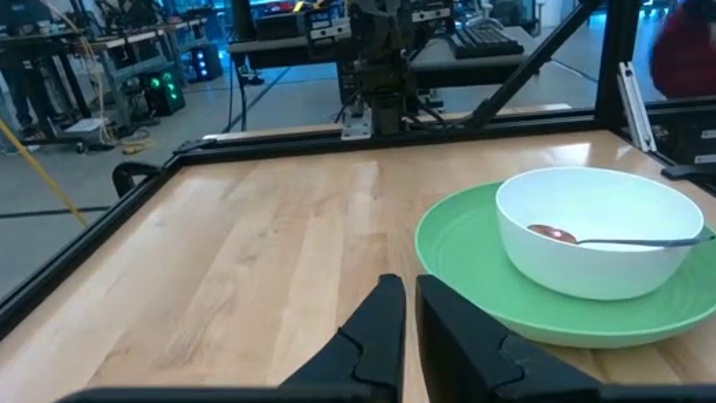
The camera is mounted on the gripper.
The point at (572, 224) and the point at (506, 33): which one is nearer to the camera?
(A) the point at (572, 224) (B) the point at (506, 33)
Answer: (A) the point at (572, 224)
The point at (102, 73) and the point at (657, 251): which one is nearer to the camera?
(A) the point at (657, 251) (B) the point at (102, 73)
Answer: (A) the point at (657, 251)
The point at (675, 210) and the point at (689, 241): which one is nearer to the camera?
(A) the point at (675, 210) (B) the point at (689, 241)
Answer: (B) the point at (689, 241)
What is the distance between the camera and the point at (480, 117)?
(A) 30 in (B) 57 in
Answer: (A) 30 in
